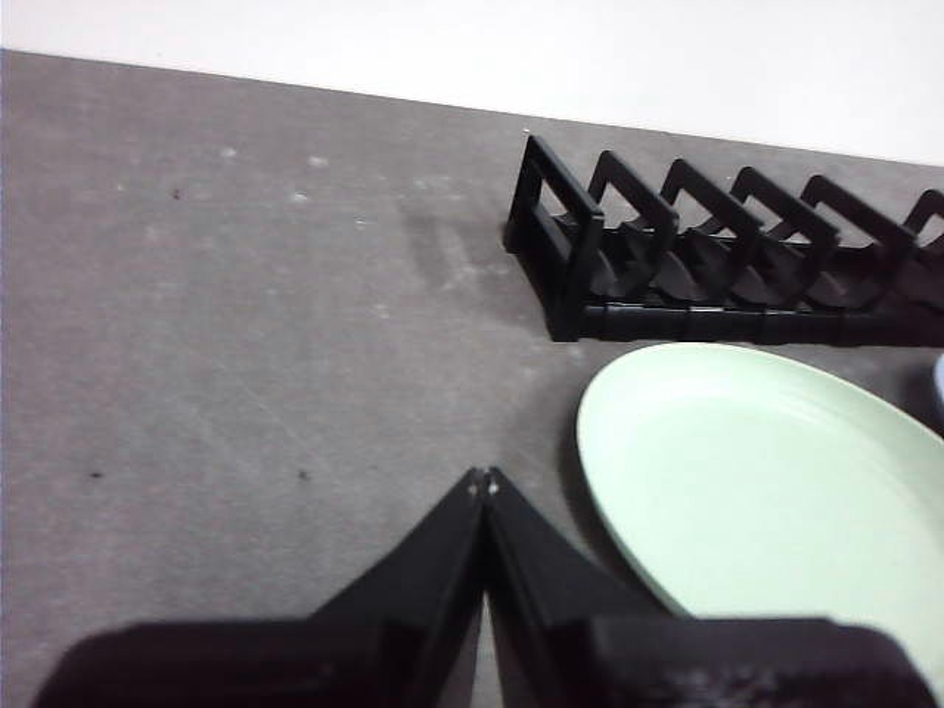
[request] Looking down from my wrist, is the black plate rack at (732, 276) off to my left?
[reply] No
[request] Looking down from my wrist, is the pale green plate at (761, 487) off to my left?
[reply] No
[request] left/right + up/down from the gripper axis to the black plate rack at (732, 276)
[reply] Right 6.2 inches; down 1.2 inches
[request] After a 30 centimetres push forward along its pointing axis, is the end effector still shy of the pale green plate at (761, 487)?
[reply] No
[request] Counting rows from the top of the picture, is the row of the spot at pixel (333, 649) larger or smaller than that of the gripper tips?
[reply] Larger
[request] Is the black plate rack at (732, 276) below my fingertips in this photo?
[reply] No
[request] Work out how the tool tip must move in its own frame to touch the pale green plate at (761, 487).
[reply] Right 5.0 inches; down 3.6 inches; forward 6.0 inches
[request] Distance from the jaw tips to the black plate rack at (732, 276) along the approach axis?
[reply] 12.0 inches
